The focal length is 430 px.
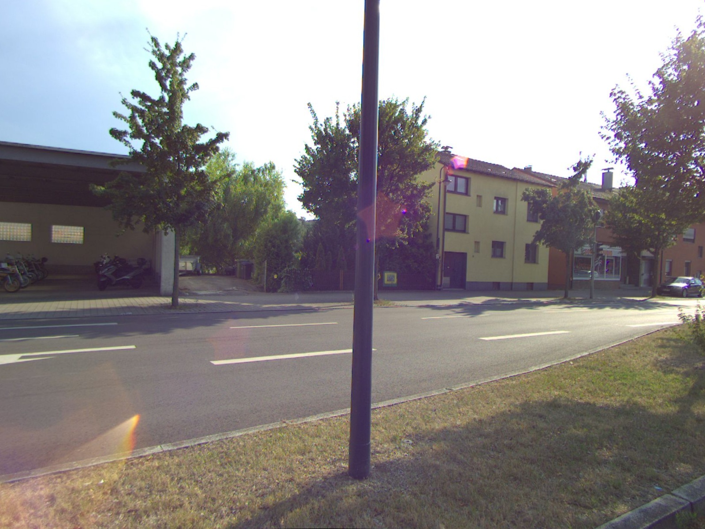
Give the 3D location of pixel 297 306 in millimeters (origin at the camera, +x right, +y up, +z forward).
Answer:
(-1931, -1407, 15083)

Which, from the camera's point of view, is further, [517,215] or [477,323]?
[517,215]

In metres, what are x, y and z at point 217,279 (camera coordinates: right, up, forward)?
(-6.91, -0.72, 21.84)

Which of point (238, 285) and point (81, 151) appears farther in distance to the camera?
point (238, 285)

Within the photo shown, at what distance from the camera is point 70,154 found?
15.1 metres

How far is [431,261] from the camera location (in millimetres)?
25611

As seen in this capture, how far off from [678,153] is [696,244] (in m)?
48.4

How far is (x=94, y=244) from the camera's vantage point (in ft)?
105

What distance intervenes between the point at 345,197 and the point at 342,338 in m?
9.21

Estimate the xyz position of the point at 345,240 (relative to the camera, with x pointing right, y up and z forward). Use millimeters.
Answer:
(-487, 1509, 27667)

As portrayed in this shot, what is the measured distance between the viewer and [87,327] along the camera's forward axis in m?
9.08

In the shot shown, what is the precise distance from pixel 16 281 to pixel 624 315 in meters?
21.9

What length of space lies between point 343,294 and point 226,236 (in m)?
10.5

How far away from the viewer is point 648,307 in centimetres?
1892

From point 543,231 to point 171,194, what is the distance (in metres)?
20.3

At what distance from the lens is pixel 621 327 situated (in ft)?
38.2

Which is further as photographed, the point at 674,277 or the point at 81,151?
the point at 674,277

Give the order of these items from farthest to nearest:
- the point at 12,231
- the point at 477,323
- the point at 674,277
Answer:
the point at 674,277 → the point at 12,231 → the point at 477,323

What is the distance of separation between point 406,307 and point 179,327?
8816 mm

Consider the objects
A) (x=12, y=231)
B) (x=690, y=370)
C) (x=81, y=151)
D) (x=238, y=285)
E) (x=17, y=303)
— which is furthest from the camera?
(x=12, y=231)

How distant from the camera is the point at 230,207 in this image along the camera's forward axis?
26954 millimetres

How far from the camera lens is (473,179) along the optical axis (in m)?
27.3

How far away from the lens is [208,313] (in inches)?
483
